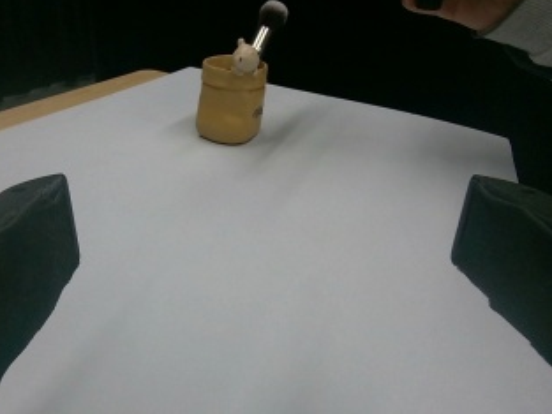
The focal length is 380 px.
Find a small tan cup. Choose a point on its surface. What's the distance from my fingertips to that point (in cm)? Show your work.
Where the fingertips would meet: at (272, 209), depth: about 11.2 cm
Small tan cup: at (231, 96), depth: about 39.4 cm
Forward = object depth - fingertip depth = 39.4 - 11.2 = 28.2 cm
Right of the fingertips: about -1.6 cm
Down from the fingertips: about -11.2 cm
Distance = sqrt(forward^2 + right^2 + down^2) = sqrt(28.2^2 + (-1.6)^2 + (-11.2)^2) = 30.4 cm
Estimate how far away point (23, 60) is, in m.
2.220
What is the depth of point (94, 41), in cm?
144.9
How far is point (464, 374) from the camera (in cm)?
20.1
